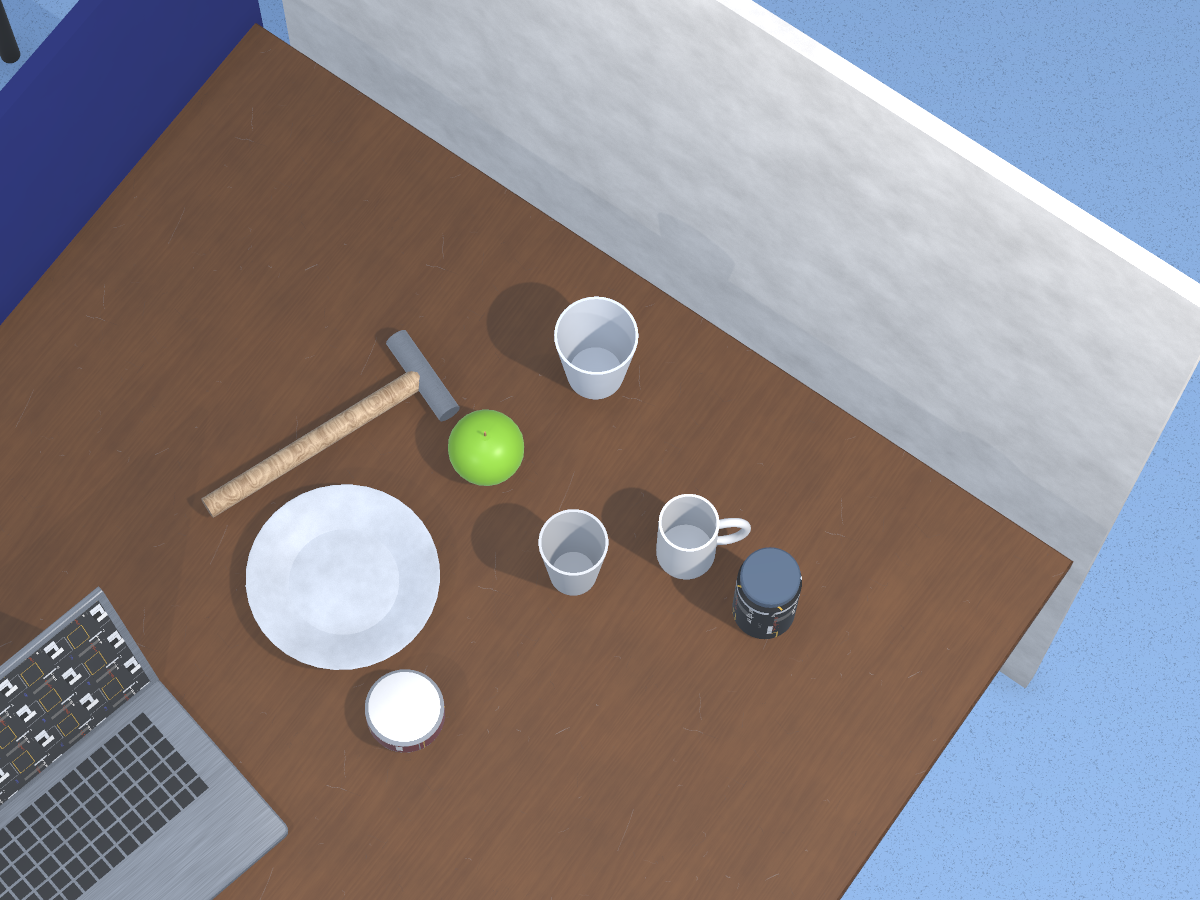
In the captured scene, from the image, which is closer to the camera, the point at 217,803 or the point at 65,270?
the point at 217,803

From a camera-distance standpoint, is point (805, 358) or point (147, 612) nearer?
point (147, 612)

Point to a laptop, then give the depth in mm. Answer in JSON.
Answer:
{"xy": [114, 776], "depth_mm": 3295}

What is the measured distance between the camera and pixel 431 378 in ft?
11.28

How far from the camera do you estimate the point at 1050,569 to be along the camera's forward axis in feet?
11.15

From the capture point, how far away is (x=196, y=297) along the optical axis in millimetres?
3497

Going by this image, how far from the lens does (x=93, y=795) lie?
3.29 m

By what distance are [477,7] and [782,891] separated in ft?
3.30

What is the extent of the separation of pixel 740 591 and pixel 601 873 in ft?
1.09

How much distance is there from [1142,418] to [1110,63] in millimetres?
1353

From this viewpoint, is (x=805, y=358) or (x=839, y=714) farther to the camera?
(x=805, y=358)

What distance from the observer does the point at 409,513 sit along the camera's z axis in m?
3.39

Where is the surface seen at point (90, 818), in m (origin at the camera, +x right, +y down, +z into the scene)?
(-0.540, 0.391, 3.280)

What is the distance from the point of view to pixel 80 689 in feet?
10.64

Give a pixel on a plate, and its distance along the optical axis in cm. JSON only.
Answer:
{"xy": [342, 577], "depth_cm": 338.2}

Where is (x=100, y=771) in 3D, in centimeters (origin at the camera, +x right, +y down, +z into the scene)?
(-53.3, 34.3, 329.8)

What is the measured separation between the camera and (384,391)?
11.266 ft

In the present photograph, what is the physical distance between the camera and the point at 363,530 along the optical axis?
3400mm

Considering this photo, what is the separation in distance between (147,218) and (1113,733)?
1.45 m
